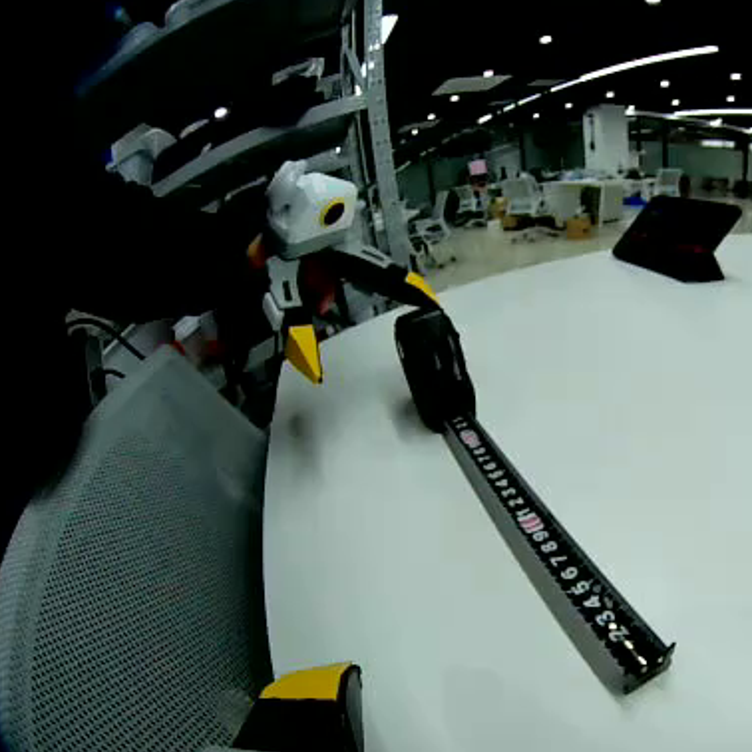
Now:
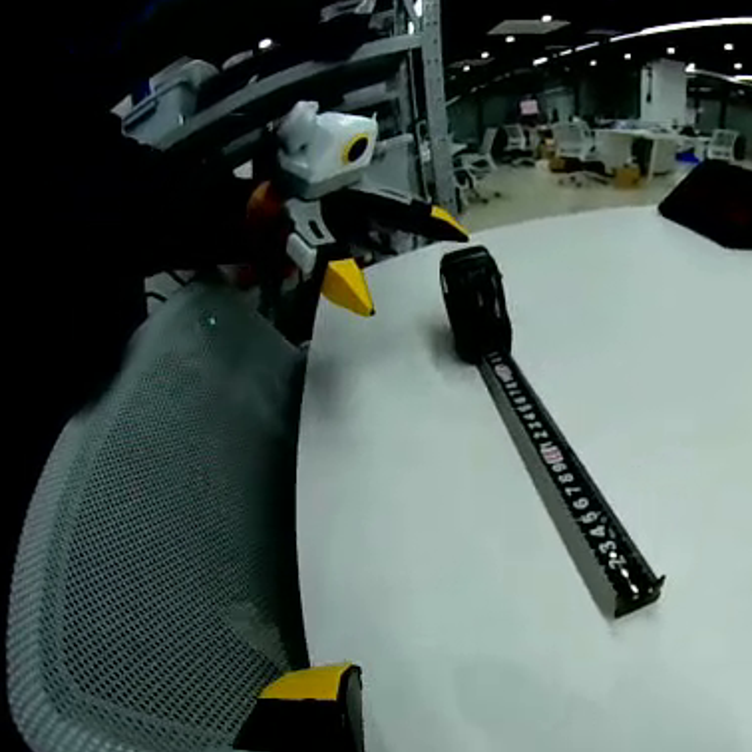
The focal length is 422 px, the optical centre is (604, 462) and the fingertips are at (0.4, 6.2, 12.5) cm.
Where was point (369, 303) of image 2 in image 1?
[318, 371]
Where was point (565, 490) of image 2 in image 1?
[550, 560]
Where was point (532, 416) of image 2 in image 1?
[504, 483]
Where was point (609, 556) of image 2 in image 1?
[609, 627]
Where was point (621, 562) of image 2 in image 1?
[623, 632]
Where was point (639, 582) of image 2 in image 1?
[646, 653]
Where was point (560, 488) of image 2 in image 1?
[543, 558]
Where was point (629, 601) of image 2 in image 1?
[638, 675]
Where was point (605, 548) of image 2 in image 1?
[603, 619]
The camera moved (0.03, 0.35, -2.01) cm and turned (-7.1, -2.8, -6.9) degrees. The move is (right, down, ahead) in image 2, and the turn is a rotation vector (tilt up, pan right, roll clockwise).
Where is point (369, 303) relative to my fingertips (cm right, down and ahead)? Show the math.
In image 1: (318, 371)
Lens distortion: too large to triangulate
Depth by eye ≈ 22.9 cm
Right of the camera ≈ -15.3 cm
Down from the camera ≈ -10.3 cm
From the fingertips = (right, down, depth) - fingertips = (-15.3, -10.3, 22.9) - (0.4, 6.2, 12.5) = (-15.7, -16.5, 10.4) cm
Between the fingers? no
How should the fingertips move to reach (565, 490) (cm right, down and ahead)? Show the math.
In image 1: (550, 560)
Lens distortion: small
Without the rotation = (550, 560) rotated by (7.1, 2.8, 6.9) degrees = (564, 500)
Shift in y = 500 - 490 = 10 px
Pixels from centre = 500 - 462 = 38 px
Depth = (focal length · move down - pixels from centre · move ahead) / shift = (422 · 0.35 - 38 · (-2.01)) / 10 = (147.7 - (-76.38)) / 10 = 224.08 / 10 = 22.4 cm
Right of the camera = (x - centre x) · depth / focal length = (565 - 604) · 22.4 / 422 = -2.1 cm
Down from the camera = (y - centre y) · depth / focal length = (490 - 462) · 22.4 / 422 = 1.5 cm
From the fingertips = (right, down, depth) - fingertips = (-2.1, 1.5, 22.4) - (0.4, 6.2, 12.5) = (-2.5, -4.7, 9.9) cm
Between the fingers? no
